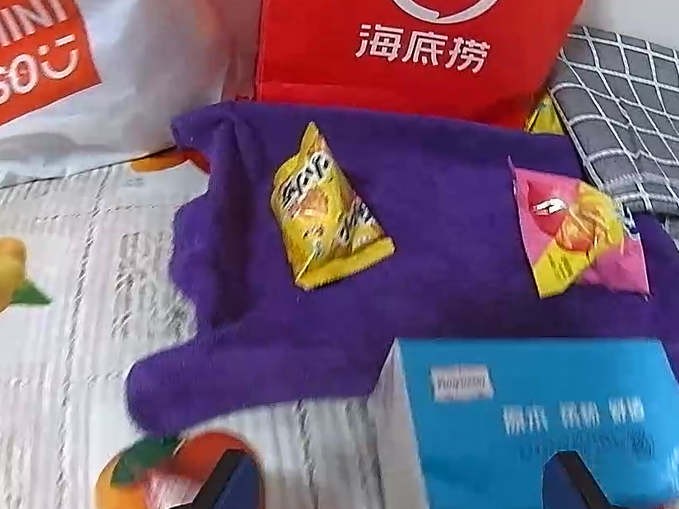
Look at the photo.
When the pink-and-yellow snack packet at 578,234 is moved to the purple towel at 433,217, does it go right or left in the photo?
left

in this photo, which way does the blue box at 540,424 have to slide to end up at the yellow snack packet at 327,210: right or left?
left

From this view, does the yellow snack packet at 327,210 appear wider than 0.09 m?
no

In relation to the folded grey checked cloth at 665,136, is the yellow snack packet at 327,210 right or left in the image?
left

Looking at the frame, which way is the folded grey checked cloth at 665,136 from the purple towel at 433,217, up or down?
up

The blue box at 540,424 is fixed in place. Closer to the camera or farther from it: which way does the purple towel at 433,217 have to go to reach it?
closer

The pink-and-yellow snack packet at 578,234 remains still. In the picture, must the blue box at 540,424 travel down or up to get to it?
up

